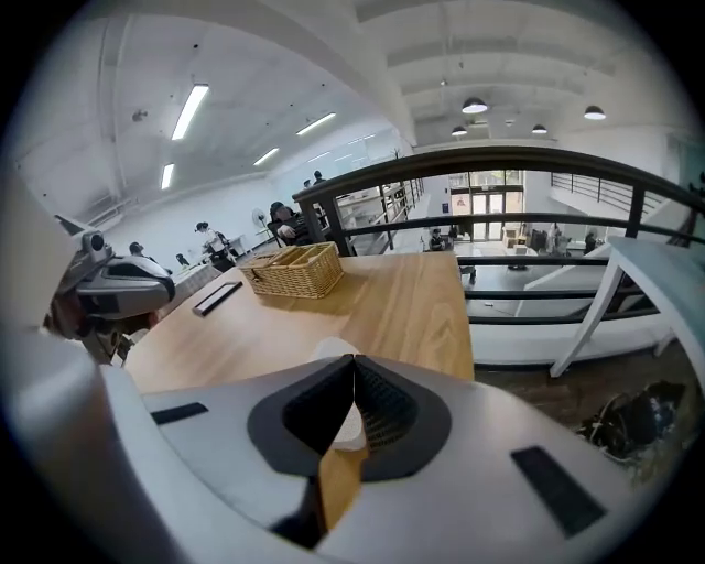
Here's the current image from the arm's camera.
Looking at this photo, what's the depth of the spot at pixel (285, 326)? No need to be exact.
13 inches
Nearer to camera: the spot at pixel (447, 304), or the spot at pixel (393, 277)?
the spot at pixel (447, 304)
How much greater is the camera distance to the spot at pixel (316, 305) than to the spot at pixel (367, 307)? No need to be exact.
2 inches
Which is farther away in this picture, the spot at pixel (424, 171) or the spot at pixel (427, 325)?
the spot at pixel (424, 171)
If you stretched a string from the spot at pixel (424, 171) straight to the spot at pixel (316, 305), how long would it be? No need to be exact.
22 inches
